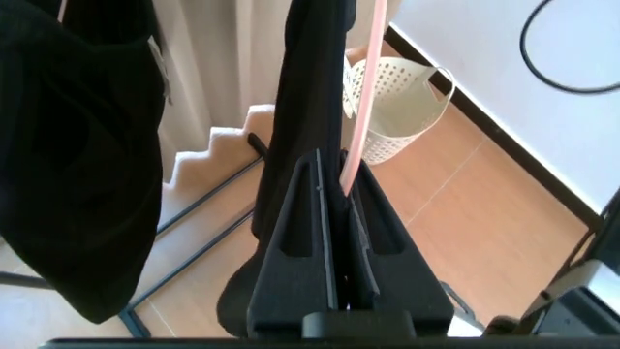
Q1. Using depth, how far is the point at (x=49, y=255) from the point at (x=446, y=114)?
A1. ~171 centimeters

Q2. Depth-wise, which is further back, the point at (x=606, y=237) or the point at (x=49, y=255)?
A2. the point at (x=606, y=237)

Q3. Need to know the nearer one: the point at (x=128, y=227) or the point at (x=562, y=225).
A3. the point at (x=128, y=227)

Q4. Camera distance of the point at (x=446, y=114)?
A4. ~165 centimeters

Q5. I need the actual distance from the point at (x=61, y=274) to the point at (x=562, y=225), not the on-screen one.
A5. ~188 centimeters

Q6. What's the range from the camera to the point at (x=61, y=274)?
A6. ~33 centimeters

Q7. Compute the norm of the vector from the point at (x=128, y=227) to the point at (x=606, y=237).
A7. ~69 centimeters

Q8. From this vantage point, how far off is the point at (x=503, y=189)?
A8. ~153 centimeters

